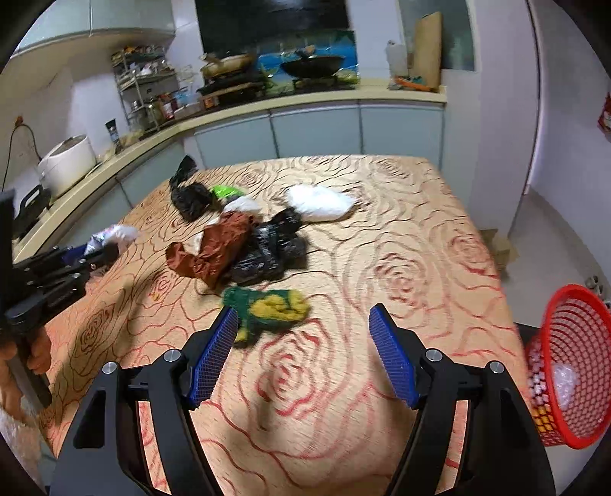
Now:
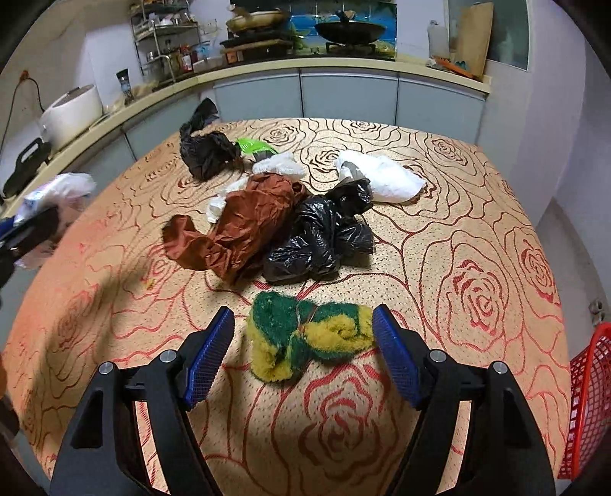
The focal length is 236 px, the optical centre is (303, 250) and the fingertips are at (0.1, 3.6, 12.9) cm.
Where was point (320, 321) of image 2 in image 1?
[259, 299]
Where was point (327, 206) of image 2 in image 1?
[270, 229]
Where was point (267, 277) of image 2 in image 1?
[236, 281]
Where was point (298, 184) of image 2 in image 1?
[252, 216]
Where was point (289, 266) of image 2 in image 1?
[247, 270]
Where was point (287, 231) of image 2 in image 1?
[246, 248]
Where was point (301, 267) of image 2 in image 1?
[254, 271]
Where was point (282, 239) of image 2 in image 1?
[244, 254]
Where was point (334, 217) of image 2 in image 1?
[275, 235]
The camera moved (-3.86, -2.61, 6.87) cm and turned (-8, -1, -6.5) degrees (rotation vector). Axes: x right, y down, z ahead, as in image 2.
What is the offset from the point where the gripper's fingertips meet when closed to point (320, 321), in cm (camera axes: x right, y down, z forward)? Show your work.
In image 1: (259, 299)
Lens distortion: small
Without the rotation = (259, 299) rotated by (8, 1, 6.5) degrees = (261, 260)
Disparity in y = 260 − 321 = -61 px
Pixels from centre = 260 − 250 = 10 px
Depth = (focal length × move down − pixels from centre × move ahead) / disparity = (236 × (-2.61) − 10 × 6.87) / (-61) = (-615.96 − 68.7) / (-61) = -684.66 / (-61) = 11.2 cm
Right of the camera = (x − centre x) × depth / focal length = (320 − 303) × 11.2 / 236 = 0.8 cm
Down from the camera = (y − centre y) × depth / focal length = (321 − 250) × 11.2 / 236 = 3.4 cm
From the fingertips = (right, down, depth) − fingertips = (0.8, 3.4, 11.2) − (0.1, 3.6, 12.9) = (0.7, -0.2, -1.7) cm
Between the fingers? yes
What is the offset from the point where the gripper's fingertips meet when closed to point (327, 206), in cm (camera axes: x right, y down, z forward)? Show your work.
In image 1: (270, 229)
Lens distortion: small
Without the rotation = (270, 229) rotated by (8, 1, 6.5) degrees = (278, 192)
Disparity in x = 278 − 327 = -49 px
Pixels from centre = 278 − 303 = -25 px
Depth = (focal length × move right − pixels from centre × move ahead) / disparity = (236 × (-3.86) − (-25) × 6.87) / (-49) = (-910.96 − (-171.75)) / (-49) = -739.21 / (-49) = 15.1 cm
Right of the camera = (x − centre x) × depth / focal length = (327 − 303) × 15.1 / 236 = 1.5 cm
Down from the camera = (y − centre y) × depth / focal length = (206 − 250) × 15.1 / 236 = -2.8 cm
From the fingertips = (right, down, depth) − fingertips = (1.5, -2.8, 15.1) − (0.1, 3.6, 12.9) = (1.4, -6.4, 2.2) cm
Between the fingers? no
